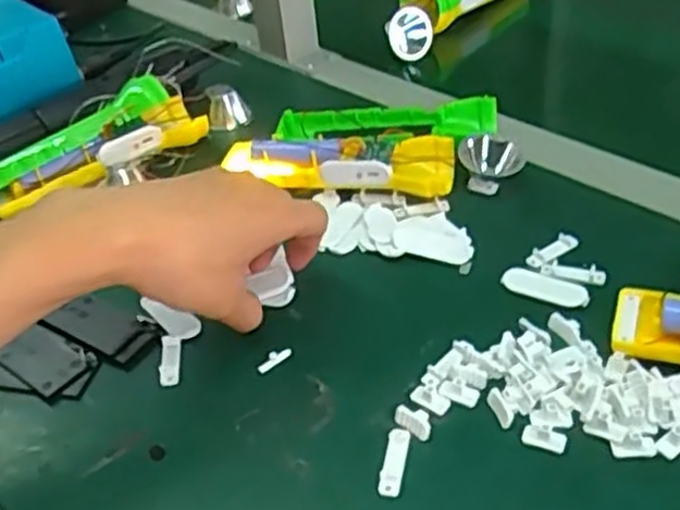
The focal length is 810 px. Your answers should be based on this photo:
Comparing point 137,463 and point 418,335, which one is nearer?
point 137,463

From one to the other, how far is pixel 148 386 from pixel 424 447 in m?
0.15

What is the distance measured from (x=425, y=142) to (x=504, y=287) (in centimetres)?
13.5

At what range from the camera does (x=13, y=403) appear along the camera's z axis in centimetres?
44.3

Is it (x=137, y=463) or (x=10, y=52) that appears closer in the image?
(x=137, y=463)

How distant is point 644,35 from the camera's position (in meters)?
1.00

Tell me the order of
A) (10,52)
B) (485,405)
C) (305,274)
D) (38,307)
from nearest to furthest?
(38,307) < (485,405) < (305,274) < (10,52)

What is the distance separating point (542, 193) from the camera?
541 millimetres

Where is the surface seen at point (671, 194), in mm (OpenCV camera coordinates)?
(236, -43, 569)

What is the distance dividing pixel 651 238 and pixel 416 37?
1.068 feet

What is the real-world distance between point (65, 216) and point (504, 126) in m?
0.36

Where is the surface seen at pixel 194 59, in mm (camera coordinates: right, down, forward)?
(-123, -165, 681)

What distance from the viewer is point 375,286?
1.622 ft

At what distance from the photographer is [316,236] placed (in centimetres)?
46.5

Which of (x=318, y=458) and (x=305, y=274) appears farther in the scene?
(x=305, y=274)

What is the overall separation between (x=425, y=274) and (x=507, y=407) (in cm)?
11.7

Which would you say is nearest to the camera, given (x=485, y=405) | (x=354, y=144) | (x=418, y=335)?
(x=485, y=405)

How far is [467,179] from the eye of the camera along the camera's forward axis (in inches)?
22.07

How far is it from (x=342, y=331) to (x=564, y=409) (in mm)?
133

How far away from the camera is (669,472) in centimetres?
37.3

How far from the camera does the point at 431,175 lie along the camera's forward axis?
0.54 meters

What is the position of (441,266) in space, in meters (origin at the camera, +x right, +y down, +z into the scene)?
(0.062, 0.007, 0.498)

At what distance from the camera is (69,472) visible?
406 millimetres
